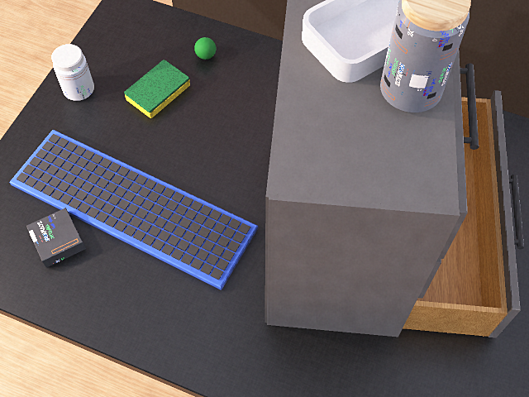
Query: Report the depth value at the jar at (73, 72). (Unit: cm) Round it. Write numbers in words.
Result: One hundred twenty-nine centimetres
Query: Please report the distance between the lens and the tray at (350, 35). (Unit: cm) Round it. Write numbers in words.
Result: Ninety centimetres
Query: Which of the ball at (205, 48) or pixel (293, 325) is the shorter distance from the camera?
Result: Pixel (293, 325)
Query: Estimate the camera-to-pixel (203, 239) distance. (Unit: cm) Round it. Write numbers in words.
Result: One hundred twenty centimetres
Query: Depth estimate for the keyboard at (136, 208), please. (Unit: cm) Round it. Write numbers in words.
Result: One hundred twenty-three centimetres
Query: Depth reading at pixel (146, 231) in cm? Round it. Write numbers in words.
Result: One hundred twenty-one centimetres
